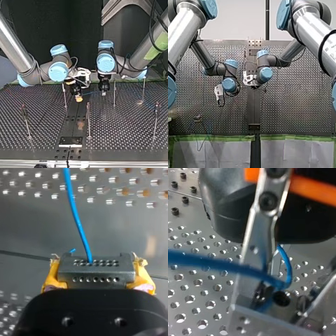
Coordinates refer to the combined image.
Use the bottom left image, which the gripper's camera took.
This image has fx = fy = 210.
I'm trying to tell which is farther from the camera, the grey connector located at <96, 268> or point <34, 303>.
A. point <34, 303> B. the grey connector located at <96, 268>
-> B. the grey connector located at <96, 268>
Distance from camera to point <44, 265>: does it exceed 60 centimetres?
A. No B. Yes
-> A. No
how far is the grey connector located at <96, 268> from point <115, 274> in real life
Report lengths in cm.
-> 1.2 centimetres.
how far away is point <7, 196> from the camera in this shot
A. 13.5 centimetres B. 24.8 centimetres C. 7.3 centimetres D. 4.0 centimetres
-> B. 24.8 centimetres
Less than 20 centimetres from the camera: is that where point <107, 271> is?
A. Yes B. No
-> A. Yes
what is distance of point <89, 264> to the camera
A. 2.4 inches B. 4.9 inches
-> B. 4.9 inches
